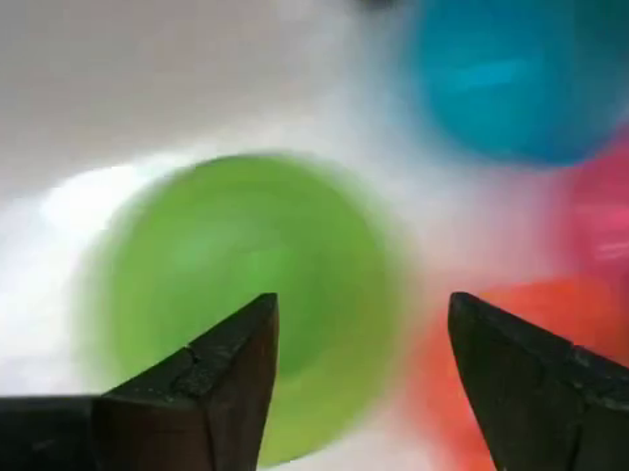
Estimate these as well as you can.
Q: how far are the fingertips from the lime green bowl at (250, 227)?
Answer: Approx. 11.4 centimetres.
